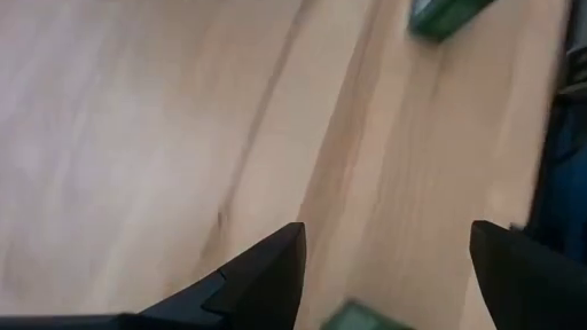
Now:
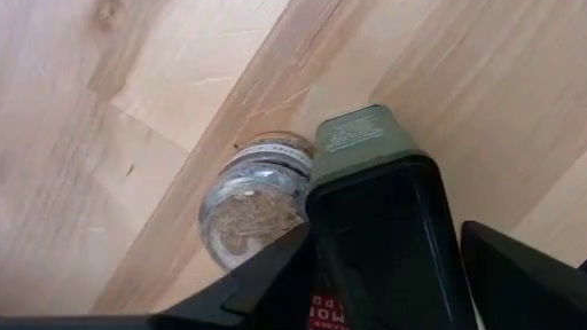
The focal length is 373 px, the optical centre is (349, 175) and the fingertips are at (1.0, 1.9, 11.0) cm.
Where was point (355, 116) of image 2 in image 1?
[348, 315]
